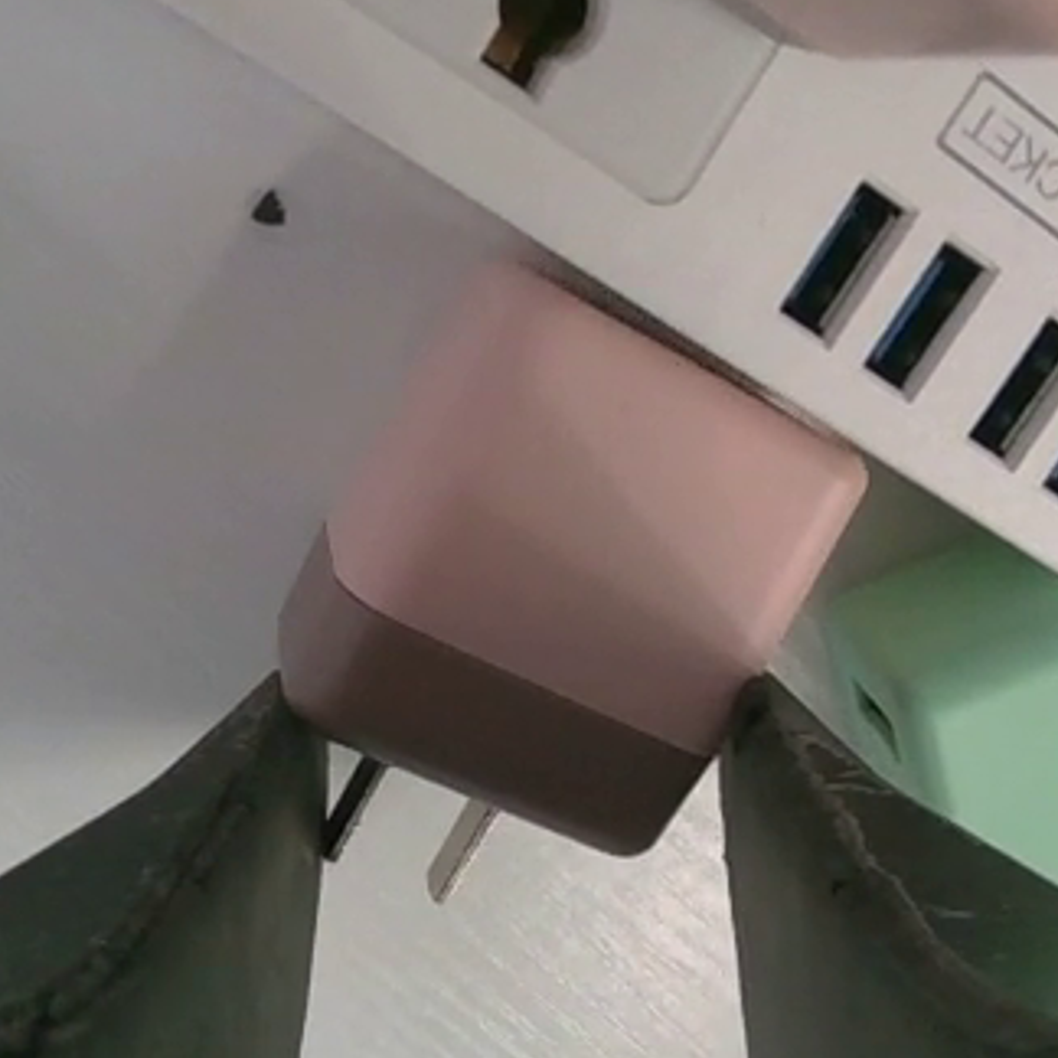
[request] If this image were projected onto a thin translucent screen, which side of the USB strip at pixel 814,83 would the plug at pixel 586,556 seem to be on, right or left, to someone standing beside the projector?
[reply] Left.
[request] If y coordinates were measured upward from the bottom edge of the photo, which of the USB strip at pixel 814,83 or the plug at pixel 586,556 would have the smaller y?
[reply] The plug.
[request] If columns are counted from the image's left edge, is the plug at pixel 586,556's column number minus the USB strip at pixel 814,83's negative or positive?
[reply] Negative.
